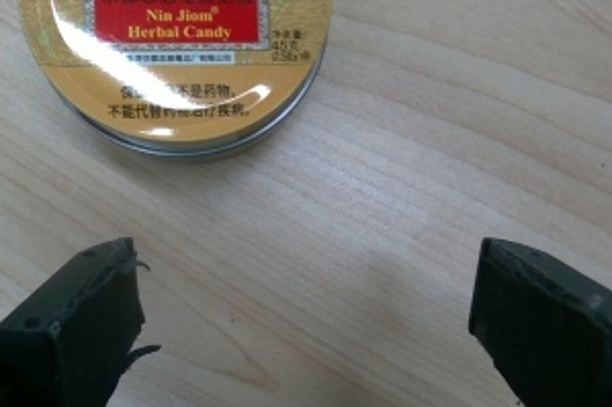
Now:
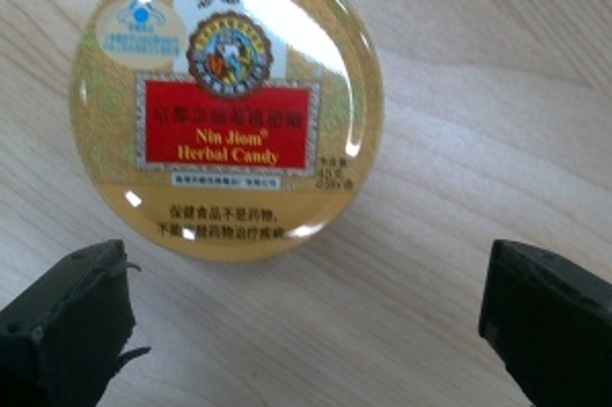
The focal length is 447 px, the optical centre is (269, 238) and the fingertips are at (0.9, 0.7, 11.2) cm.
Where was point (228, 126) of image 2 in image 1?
[178, 5]
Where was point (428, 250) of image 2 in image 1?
[401, 160]
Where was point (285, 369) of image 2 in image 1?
[267, 311]
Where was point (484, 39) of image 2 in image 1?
out of view
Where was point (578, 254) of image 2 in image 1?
[562, 157]
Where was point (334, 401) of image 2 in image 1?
[328, 349]
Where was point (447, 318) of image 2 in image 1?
[439, 237]
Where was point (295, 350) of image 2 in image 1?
[276, 287]
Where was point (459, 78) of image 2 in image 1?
out of view
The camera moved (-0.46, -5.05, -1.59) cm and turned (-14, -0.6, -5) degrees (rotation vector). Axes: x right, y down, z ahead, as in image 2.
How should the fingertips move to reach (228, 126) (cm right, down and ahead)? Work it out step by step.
In image 1: (178, 5)
Lens distortion: small
With the camera's turn undone = (178, 5) rotated by (14, 0.6, 5) degrees = (196, -166)
Disparity in y = -166 - 126 = -292 px
Pixels from centre = -166 - 238 = -404 px
Depth = (focal length × move down - pixels from centre × move ahead) / disparity = (447 × (-5.05) - (-404) × (-1.59)) / (-292) = (-2257.35 - 642.36) / (-292) = -2899.71 / (-292) = 9.9 cm
Right of the camera = (x - centre x) × depth / focal length = (228 - 269) × 9.9 / 447 = -0.9 cm
Down from the camera = (y - centre y) × depth / focal length = (126 - 238) × 9.9 / 447 = -2.5 cm
Offset = (right, down, depth) - fingertips = (-0.9, -2.5, 9.9) - (0.9, 0.7, 11.2) = (-1.8, -3.2, -1.3) cm
Between the fingers? no
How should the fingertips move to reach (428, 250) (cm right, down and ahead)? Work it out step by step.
In image 1: (401, 160)
Lens distortion: small
With the camera's turn undone = (401, 160) rotated by (14, 0.6, 5) degrees = (428, 53)
Disparity in y = 53 - 250 = -197 px
Pixels from centre = 53 - 238 = -185 px
Depth = (focal length × move down - pixels from centre × move ahead) / disparity = (447 × (-5.05) - (-185) × (-1.59)) / (-197) = (-2257.35 - 294.15) / (-197) = -2551.5 / (-197) = 13.0 cm
Right of the camera = (x - centre x) × depth / focal length = (428 - 269) × 13.0 / 447 = 4.6 cm
Down from the camera = (y - centre y) × depth / focal length = (250 - 238) × 13.0 / 447 = 0.3 cm
Offset = (right, down, depth) - fingertips = (4.6, 0.3, 13.0) - (0.9, 0.7, 11.2) = (3.7, -0.4, 1.8) cm
Between the fingers? no
